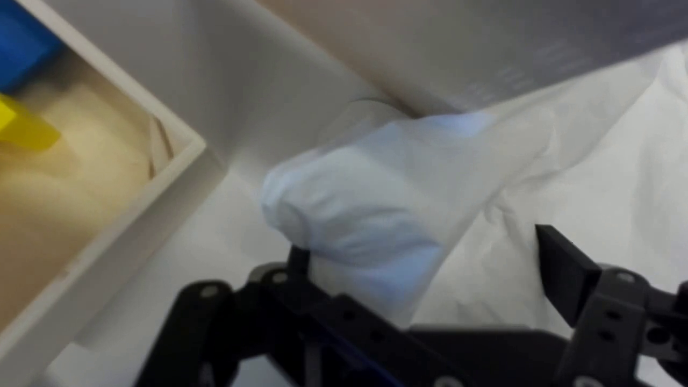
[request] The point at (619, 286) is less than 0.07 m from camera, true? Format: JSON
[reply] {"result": false}
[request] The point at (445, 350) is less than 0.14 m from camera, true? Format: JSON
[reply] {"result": true}
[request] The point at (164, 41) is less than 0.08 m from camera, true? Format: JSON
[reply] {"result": false}
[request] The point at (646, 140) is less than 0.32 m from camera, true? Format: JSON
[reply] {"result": true}
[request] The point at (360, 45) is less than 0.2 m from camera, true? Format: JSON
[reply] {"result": true}
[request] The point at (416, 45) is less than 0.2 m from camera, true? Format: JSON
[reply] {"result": true}
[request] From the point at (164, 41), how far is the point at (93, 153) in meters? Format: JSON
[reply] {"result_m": 0.056}
